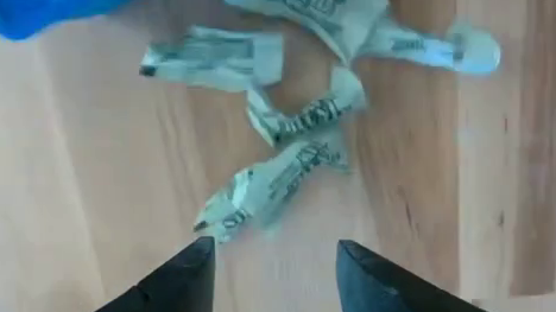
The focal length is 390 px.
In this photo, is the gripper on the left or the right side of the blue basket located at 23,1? right
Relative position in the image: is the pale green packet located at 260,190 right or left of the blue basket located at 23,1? right
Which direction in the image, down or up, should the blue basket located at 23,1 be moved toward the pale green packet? down
